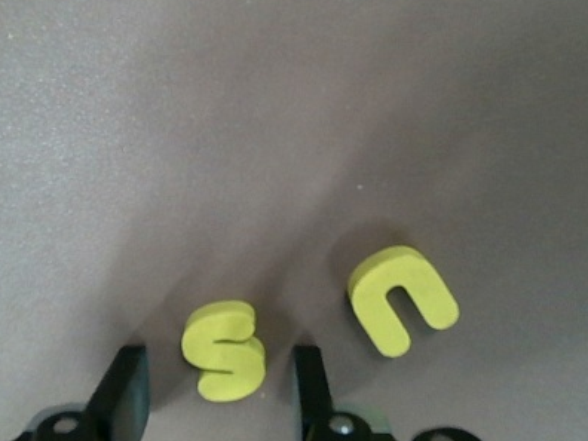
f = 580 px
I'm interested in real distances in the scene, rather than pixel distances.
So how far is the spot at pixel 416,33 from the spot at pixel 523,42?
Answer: 27 mm
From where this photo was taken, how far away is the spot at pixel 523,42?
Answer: 141 mm
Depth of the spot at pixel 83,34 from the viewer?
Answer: 135 mm
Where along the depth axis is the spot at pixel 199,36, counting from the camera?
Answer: 137 mm
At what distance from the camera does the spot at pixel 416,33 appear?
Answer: 139 mm
